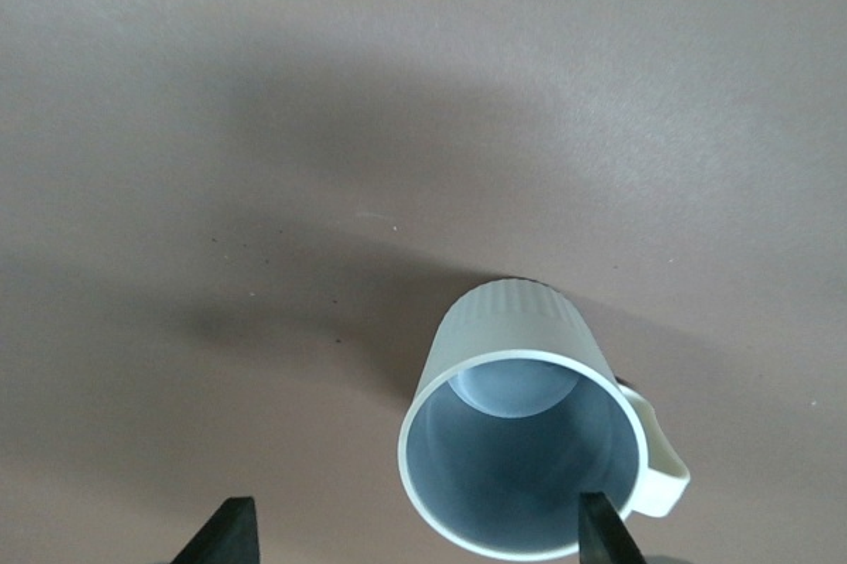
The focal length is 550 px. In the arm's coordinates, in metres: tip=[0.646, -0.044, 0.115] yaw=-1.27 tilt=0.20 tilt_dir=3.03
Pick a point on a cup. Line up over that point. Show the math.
Cup: pixel (519, 424)
Going straight down, the gripper lands at: (451, 352)
Gap right in the picture ≈ 0.035 m
Gap up in the picture ≈ -0.035 m
Picture right, in the arm's axes = (cos(yaw), sin(yaw)) = (cos(-1.27), sin(-1.27)) = (0.296, -0.955)
Picture up, in the arm's axes = (-sin(yaw), cos(yaw)) = (0.955, 0.296)
Move = gap right × picture right + gap up × picture up = 0.035 × (0.296, -0.955) + (-0.035) × (0.955, 0.296) = (-0.023, -0.044) m
Target = tip + move = (0.646, -0.044) + (-0.023, -0.044) = (0.623, -0.088) m
Distance to move = √((-0.023)² + (-0.044)²) = 0.050 m
Lined up already (within 0.02 m)? 0.050 ≥ 0.02, so no
